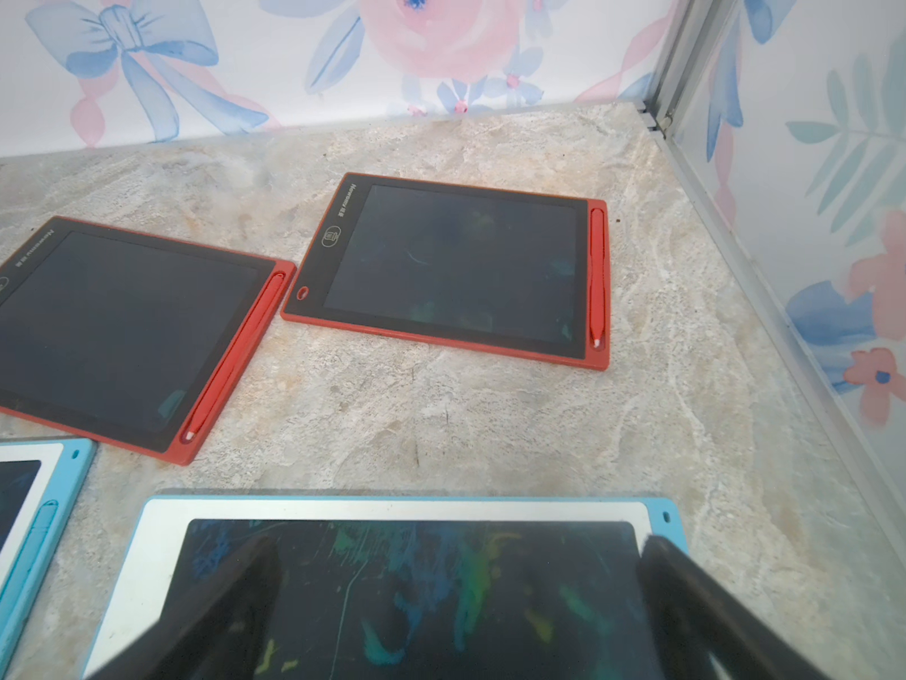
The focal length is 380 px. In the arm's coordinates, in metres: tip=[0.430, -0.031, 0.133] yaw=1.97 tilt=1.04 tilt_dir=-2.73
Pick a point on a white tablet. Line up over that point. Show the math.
White tablet: pixel (428, 586)
Going straight down, the gripper lands at: (473, 579)
Offset right in the picture ≈ -0.023 m
Offset up in the picture ≈ -0.003 m
Picture right, in the arm's axes = (cos(yaw), sin(yaw)) = (cos(1.97), sin(1.97)) = (-0.389, 0.921)
Picture up, in the arm's axes = (-sin(yaw), cos(yaw)) = (-0.921, -0.389)
Move = offset right × picture right + offset up × picture up = -0.023 × (-0.389, 0.921) + (-0.003) × (-0.921, -0.389) = (0.012, -0.020) m
New position = tip + move = (0.430, -0.031) + (0.012, -0.020) = (0.442, -0.051) m
Distance to move = √(0.012² + (-0.020)²) = 0.023 m
Lined up to begin with (within 0.02 m)? 0.023 ≥ 0.02, so no
